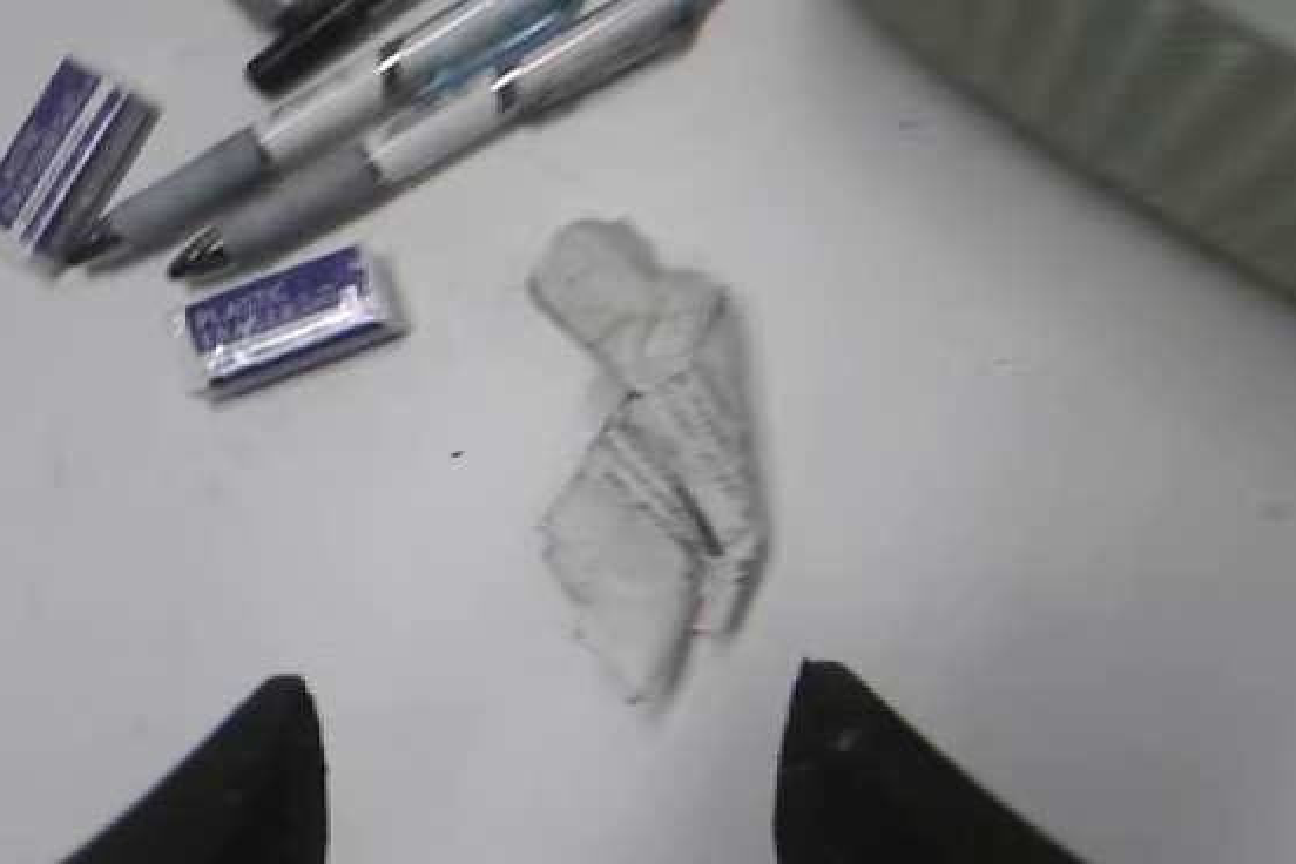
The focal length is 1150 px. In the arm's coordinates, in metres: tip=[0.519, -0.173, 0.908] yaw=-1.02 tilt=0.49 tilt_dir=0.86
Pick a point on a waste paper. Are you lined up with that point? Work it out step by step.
Waste paper: at (656, 470)
Where the gripper would land: (636, 660)
Gap right in the image ≈ 0.004 m
Gap up in the image ≈ 0.040 m
Image right, in the arm's axes = (cos(yaw), sin(yaw)) = (cos(-1.02), sin(-1.02)) = (0.523, -0.852)
Image up, in the arm's axes = (-sin(yaw), cos(yaw)) = (0.852, 0.523)
Move = gap right × image right + gap up × image up = 0.004 × (0.523, -0.852) + 0.040 × (0.852, 0.523) = (0.036, 0.018) m
Target = tip + move = (0.519, -0.173) + (0.036, 0.018) = (0.555, -0.155) m
Length of the move = √(0.036² + 0.018²) = 0.040 m
Lined up (within 0.02 m)? 0.040 ≥ 0.02, so no
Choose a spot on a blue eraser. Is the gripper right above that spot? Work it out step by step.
Blue eraser: at (285, 318)
Where the gripper would land: (636, 660)
Gap right in the image ≈ -0.077 m
Gap up in the image ≈ 0.074 m
Image right, in the arm's axes = (cos(yaw), sin(yaw)) = (cos(-1.02), sin(-1.02)) = (0.523, -0.852)
Image up, in the arm's axes = (-sin(yaw), cos(yaw)) = (0.852, 0.523)
Move = gap right × image right + gap up × image up = -0.077 × (0.523, -0.852) + 0.074 × (0.852, 0.523) = (0.023, 0.104) m
Target = tip + move = (0.519, -0.173) + (0.023, 0.104) = (0.542, -0.069) m
Length of the move = √(0.023² + 0.104²) = 0.107 m
Lined up (within 0.02 m)? 0.107 ≥ 0.02, so no
